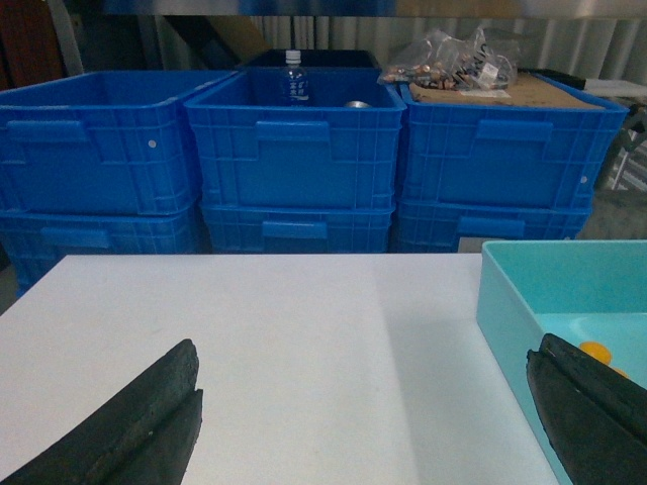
I need the actual distance from the spot at (x=196, y=44) to the spot at (x=488, y=303), not the on-screen one. Answer in millimeters. -> Around 1266mm, point to point.
which of the spot at (x=151, y=220) and the spot at (x=196, y=44) does the camera see from farther away -> The spot at (x=196, y=44) is the more distant one.
Measure the straight-line distance from the spot at (x=510, y=449) to the spot at (x=49, y=258). Answer in millimeters. -> That's roughly 696mm.
Relative to the camera, is the spot at (x=463, y=363) nearer than the spot at (x=510, y=449)? Return a boolean. -> false
